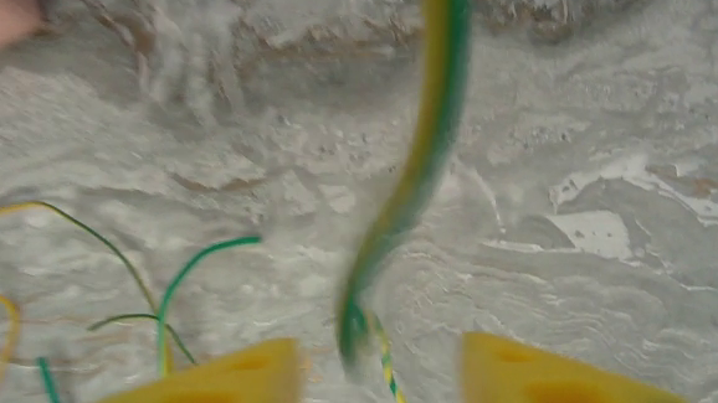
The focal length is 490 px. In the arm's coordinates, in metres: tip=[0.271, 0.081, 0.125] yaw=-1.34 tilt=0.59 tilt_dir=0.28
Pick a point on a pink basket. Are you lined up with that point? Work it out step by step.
Pink basket: pixel (6, 8)
Going straight down, the gripper lands at: (387, 300)
Error right in the image ≈ -0.153 m
Error up in the image ≈ 0.122 m
Image right, in the arm's axes = (cos(yaw), sin(yaw)) = (cos(-1.34), sin(-1.34)) = (0.229, -0.973)
Image up, in the arm's axes = (-sin(yaw), cos(yaw)) = (0.973, 0.229)
Move = error right * image right + error up * image up = -0.153 * (0.229, -0.973) + 0.122 * (0.973, 0.229) = (0.084, 0.177) m
Goal = tip + move = (0.271, 0.081) + (0.084, 0.177) = (0.355, 0.258) m
Length of the move = sqrt(0.084^2 + 0.177^2) = 0.196 m
Lined up (within 0.02 m)? 0.196 >= 0.02, so no
